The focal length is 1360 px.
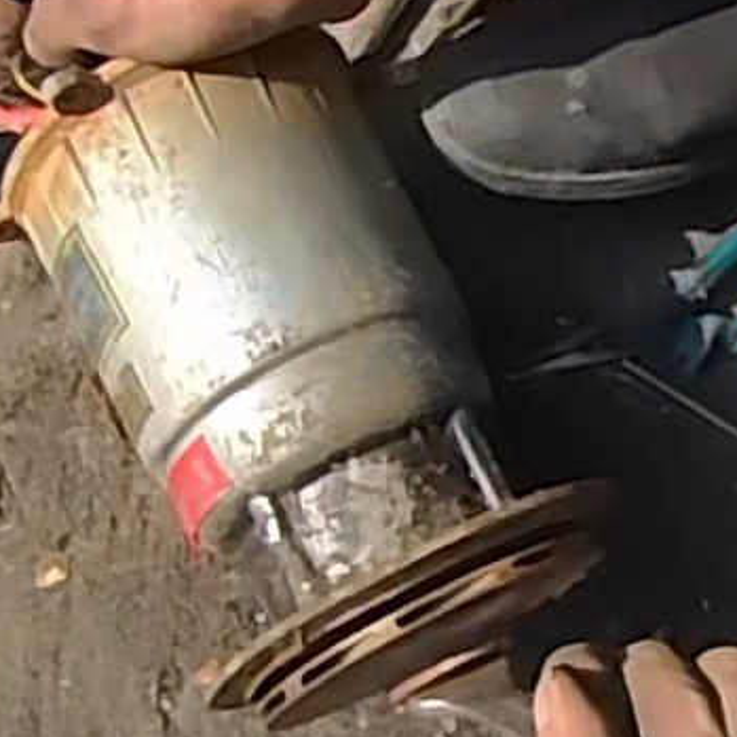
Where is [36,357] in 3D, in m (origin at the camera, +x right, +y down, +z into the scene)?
(-0.139, -0.005, 0.566)

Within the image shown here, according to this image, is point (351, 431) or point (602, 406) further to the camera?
point (602, 406)

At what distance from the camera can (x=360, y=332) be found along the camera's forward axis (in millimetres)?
425

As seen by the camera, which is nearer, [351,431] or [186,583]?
[351,431]

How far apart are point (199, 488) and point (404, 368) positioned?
0.250ft

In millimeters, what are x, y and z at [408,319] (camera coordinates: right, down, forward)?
(13, -16, 433)

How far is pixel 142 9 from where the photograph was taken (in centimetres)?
42.4

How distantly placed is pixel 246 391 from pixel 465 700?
11.7 centimetres

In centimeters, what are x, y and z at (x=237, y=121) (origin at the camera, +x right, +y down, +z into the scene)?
(-4.3, -8.2, 44.5)

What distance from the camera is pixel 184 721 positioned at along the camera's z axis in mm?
518

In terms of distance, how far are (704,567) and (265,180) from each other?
0.23m

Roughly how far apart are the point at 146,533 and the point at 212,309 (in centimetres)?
14.9

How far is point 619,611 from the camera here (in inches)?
20.62

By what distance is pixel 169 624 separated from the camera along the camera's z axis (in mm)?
529

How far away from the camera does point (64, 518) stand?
21.35 inches

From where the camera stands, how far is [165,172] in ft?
1.44

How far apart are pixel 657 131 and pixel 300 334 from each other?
0.16 metres

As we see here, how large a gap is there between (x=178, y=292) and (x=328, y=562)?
97mm

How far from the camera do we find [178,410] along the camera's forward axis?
0.43 meters

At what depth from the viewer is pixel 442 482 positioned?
42.4 cm

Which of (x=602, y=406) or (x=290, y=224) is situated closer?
(x=290, y=224)
